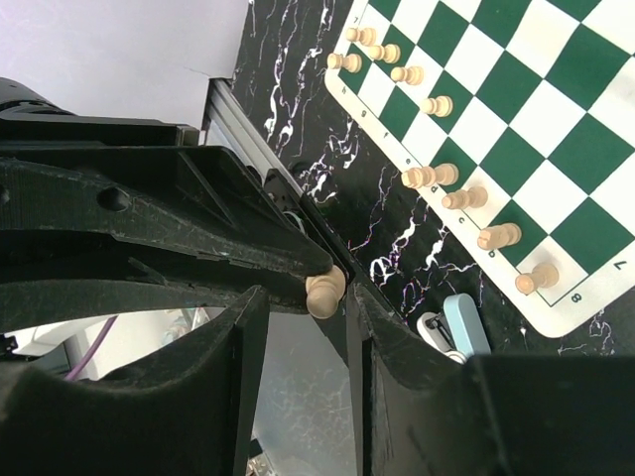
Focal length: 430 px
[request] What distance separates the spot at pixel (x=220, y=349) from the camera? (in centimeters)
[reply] 8.7 centimeters or so.
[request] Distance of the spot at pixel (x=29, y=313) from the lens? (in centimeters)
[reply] I'd say 15.1 centimeters.
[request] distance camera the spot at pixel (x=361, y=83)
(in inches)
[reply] That's 16.4 inches.
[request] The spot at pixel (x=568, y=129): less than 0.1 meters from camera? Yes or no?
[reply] No
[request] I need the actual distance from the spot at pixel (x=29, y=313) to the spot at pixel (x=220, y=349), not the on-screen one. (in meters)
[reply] About 0.104 meters apart.
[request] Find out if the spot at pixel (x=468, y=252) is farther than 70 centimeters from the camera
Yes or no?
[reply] No
